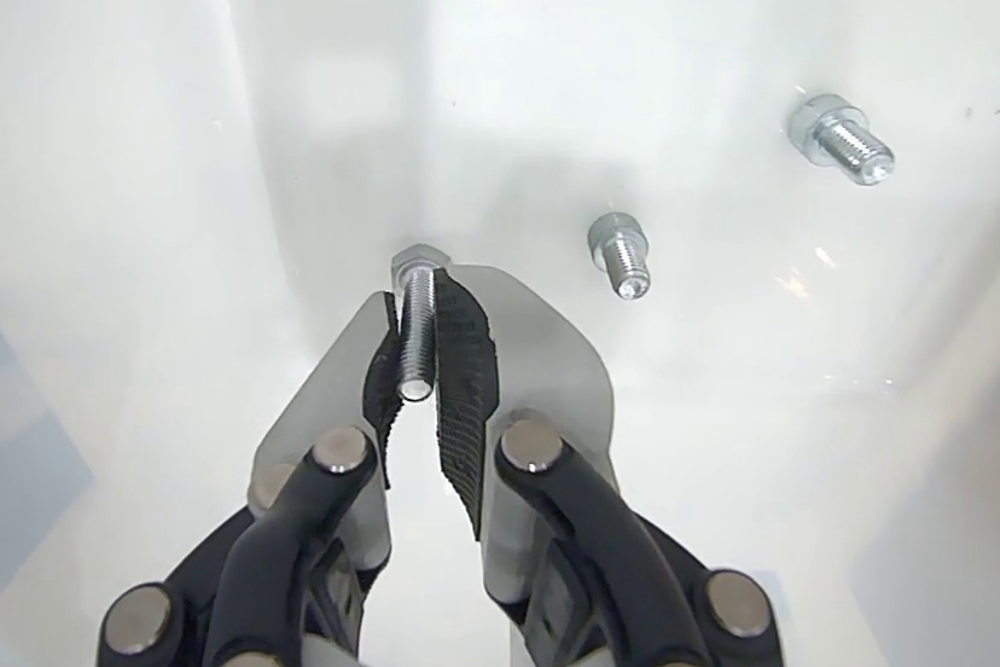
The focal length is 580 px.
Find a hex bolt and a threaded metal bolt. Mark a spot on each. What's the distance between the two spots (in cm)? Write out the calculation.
Hex bolt: pixel (831, 131), depth ≈ 10.8 cm
Threaded metal bolt: pixel (418, 264), depth ≈ 13.6 cm
Gap across the image ≈ 8.6 cm
Depth gap = 13.6 - 10.8 = 2.8 cm
Distance = √(gap across the image² + depth gap²) = √(8.6² + 2.8²) = 9.0 cm
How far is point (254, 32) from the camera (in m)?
0.109
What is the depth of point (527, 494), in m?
0.082
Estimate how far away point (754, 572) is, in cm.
22.9
